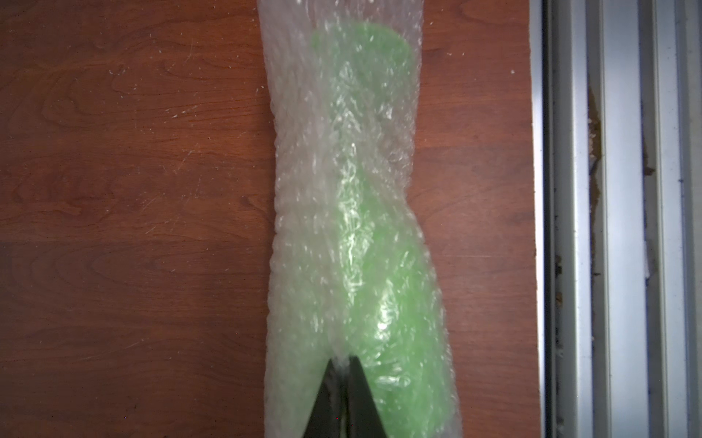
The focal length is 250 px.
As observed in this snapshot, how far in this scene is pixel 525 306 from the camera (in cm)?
15.8

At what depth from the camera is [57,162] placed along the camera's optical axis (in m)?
0.212

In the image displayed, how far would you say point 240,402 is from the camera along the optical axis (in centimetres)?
18.0

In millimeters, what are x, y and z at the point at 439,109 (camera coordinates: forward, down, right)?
(170, -74, 64)

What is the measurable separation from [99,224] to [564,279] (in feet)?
1.159

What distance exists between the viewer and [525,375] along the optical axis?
0.512ft

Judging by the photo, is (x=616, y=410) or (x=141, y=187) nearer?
(x=616, y=410)

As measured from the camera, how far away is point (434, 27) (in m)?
0.172

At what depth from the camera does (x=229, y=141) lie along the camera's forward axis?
0.189 metres

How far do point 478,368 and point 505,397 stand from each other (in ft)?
0.076

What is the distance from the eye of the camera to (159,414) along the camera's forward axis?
0.619 feet

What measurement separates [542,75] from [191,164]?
0.871 ft

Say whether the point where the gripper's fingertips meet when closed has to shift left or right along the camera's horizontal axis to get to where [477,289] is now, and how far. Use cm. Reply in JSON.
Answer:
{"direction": "right", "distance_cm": 8.6}

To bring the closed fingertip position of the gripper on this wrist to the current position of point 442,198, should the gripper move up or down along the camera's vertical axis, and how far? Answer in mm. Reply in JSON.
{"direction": "up", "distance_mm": 66}

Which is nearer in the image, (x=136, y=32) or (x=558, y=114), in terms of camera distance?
(x=558, y=114)

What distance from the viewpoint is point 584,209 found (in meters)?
0.158

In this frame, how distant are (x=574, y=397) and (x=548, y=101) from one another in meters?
0.186

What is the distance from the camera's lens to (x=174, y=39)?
200 mm

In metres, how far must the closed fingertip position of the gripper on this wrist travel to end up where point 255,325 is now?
0.110

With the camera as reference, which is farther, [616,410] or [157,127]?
[157,127]

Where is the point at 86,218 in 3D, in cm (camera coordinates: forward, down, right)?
(20.6, -0.4, -21.9)

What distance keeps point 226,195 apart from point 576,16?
0.269 meters

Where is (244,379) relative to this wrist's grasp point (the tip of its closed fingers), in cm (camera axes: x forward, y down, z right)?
(8.5, 5.7, -7.5)

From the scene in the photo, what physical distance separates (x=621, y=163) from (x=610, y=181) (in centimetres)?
1.2

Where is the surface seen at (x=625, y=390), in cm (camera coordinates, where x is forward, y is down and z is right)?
(15.0, 9.5, 17.1)
